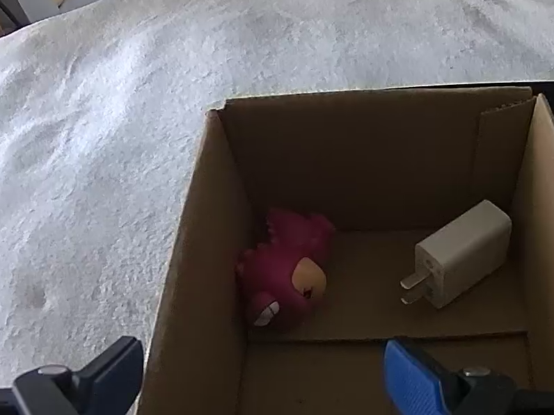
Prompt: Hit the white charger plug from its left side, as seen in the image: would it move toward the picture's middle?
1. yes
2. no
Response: 2. no

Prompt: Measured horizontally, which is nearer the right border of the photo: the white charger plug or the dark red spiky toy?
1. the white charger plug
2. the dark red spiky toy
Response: 1. the white charger plug

